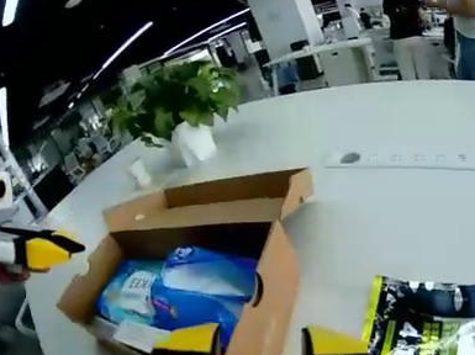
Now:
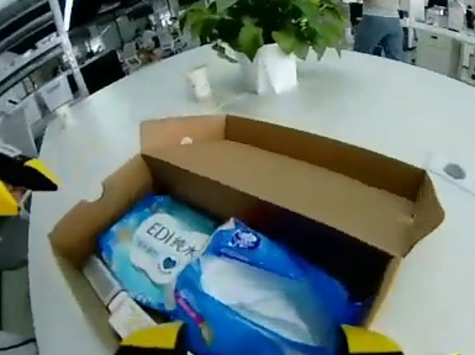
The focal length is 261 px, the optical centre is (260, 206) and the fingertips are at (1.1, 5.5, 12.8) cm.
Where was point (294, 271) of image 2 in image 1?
[218, 258]
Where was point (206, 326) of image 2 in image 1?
[173, 308]
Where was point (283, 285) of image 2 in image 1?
[213, 268]
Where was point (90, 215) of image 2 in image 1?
[86, 284]
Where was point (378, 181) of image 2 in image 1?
[279, 191]
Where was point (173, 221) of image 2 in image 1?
[145, 273]
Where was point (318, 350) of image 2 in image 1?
[245, 298]
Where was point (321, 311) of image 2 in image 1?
[239, 273]
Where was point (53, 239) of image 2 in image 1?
[63, 306]
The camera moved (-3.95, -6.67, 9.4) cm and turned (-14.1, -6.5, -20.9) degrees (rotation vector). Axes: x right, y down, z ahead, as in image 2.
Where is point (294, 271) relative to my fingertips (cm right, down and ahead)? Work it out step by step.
Same point in image 1: (218, 258)
Lens distortion: small
Corrected for the turn = (218, 258) rotated by (14.1, 6.5, 20.9) degrees = (244, 182)
Disparity in y = 182 - 271 = -89 px
Pixels from centre = 182 - 206 = -24 px
Depth = (focal length × move down - pixels from centre × move ahead) / disparity = (261 × (-6.67) - (-24) × 9.4) / (-89) = (-1740.87 - (-225.6)) / (-89) = -1515.27 / (-89) = 17.0 cm
Right of the camera ≈ 2.2 cm
Down from the camera ≈ 4.4 cm
Offset = (right, down, depth) - fingertips = (2.2, 4.4, 17.0) - (1.1, 5.5, 12.8) = (1.1, -1.1, 4.2) cm
Is that point where the fingertips would close? no
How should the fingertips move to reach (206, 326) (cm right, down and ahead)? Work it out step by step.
Same point in image 1: (173, 308)
Lens distortion: noticeable, but triangulation still works here
Corrected for the turn = (173, 308) rotated by (14.1, 6.5, 20.9) degrees = (191, 209)
Disparity in y = 209 - 326 = -117 px
Pixels from centre = 209 - 206 = 3 px
Depth = (focal length × move down - pixels from centre × move ahead) / disparity = (261 × (-6.67) - 3 × 9.4) / (-117) = (-1740.87 - 28.2) / (-117) = -1769.07 / (-117) = 15.1 cm
Right of the camera ≈ -3.4 cm
Down from the camera ≈ 7.6 cm
Offset = (right, down, depth) - fingertips = (-3.4, 7.6, 15.1) - (1.1, 5.5, 12.8) = (-4.5, 2.1, 2.3) cm
Is that point where the fingertips would close? no
